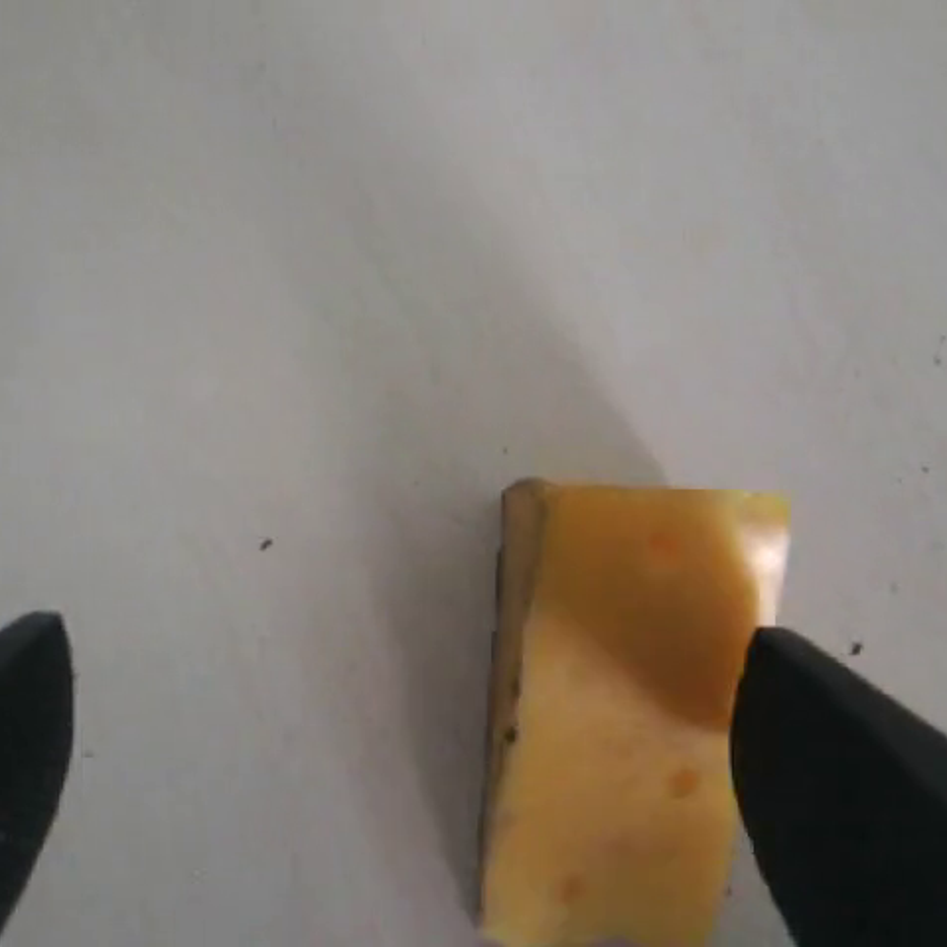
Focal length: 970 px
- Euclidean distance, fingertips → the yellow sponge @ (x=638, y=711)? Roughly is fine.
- The yellow sponge @ (x=638, y=711) sits 3 centimetres from the gripper's fingertips.
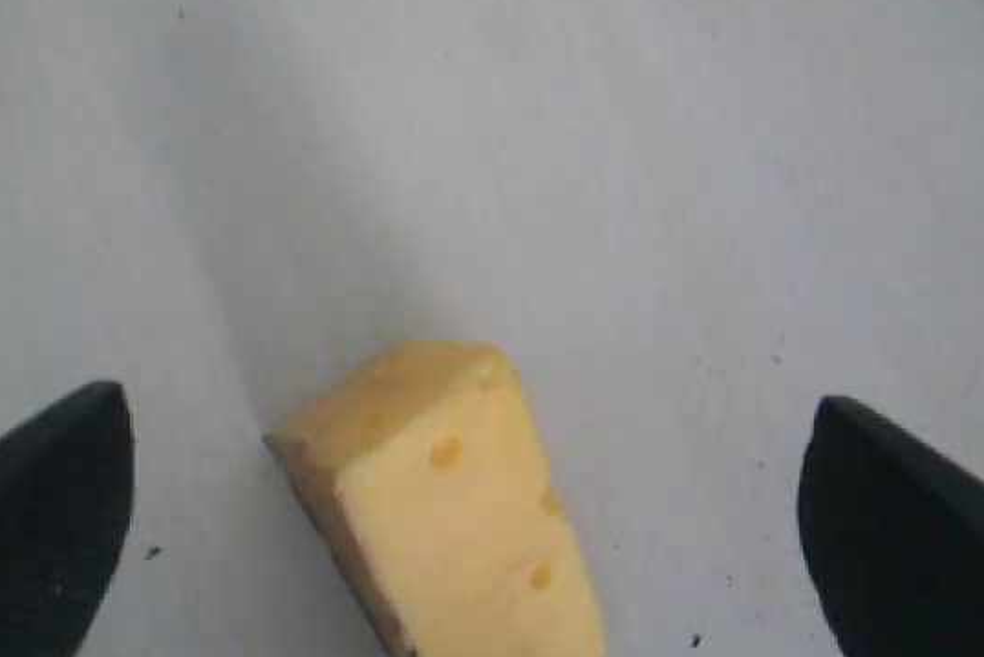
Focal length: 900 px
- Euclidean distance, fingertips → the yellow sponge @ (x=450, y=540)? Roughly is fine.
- The yellow sponge @ (x=450, y=540) sits 2 centimetres from the gripper's fingertips.
